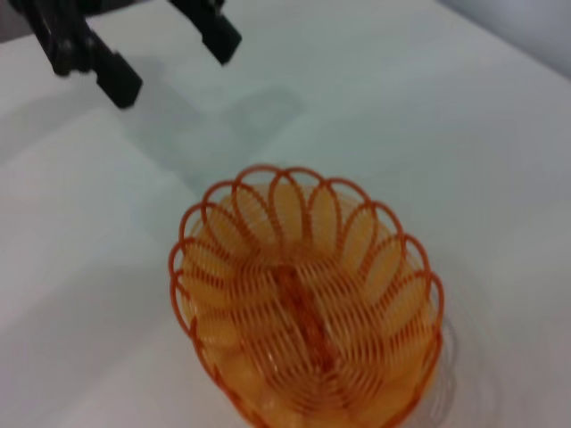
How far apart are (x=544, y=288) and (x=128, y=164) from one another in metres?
0.331

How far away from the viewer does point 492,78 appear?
1.696 ft

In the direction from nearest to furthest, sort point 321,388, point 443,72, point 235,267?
1. point 321,388
2. point 235,267
3. point 443,72

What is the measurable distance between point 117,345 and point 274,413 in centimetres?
11.6

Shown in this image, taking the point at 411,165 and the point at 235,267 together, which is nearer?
the point at 235,267

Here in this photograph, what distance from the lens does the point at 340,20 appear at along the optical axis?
0.615 metres

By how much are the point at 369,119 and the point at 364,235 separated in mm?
182

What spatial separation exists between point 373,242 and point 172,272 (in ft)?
0.393

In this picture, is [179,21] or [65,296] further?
[179,21]

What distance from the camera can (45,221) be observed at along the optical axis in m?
0.416

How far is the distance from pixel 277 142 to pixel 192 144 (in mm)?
74

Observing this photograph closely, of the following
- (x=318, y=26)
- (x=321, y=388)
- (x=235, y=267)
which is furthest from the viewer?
(x=318, y=26)

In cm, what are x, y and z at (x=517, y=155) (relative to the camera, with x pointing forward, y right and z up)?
(43.9, 18.2, 4.9)

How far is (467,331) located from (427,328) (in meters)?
0.064

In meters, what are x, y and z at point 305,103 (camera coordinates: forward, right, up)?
(0.507, 0.013, 0.105)

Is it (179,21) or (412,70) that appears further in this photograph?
(179,21)

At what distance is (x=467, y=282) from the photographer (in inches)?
14.03

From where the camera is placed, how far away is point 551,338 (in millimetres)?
325

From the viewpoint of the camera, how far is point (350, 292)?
32.8 centimetres

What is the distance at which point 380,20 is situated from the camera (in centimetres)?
60.9

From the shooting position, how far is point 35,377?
0.324 m

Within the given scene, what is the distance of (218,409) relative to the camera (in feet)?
0.997

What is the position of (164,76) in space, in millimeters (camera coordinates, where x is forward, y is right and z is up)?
(553, -129, 142)
